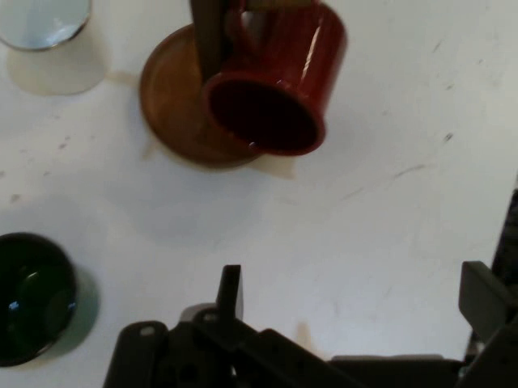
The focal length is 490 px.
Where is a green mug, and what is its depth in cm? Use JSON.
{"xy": [31, 295], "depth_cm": 41.1}
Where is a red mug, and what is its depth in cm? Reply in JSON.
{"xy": [278, 82], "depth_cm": 33.4}
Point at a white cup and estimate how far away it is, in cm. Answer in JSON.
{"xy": [48, 40], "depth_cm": 40.3}
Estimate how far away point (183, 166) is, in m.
0.452
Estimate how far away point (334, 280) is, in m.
0.420
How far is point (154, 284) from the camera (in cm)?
41.8
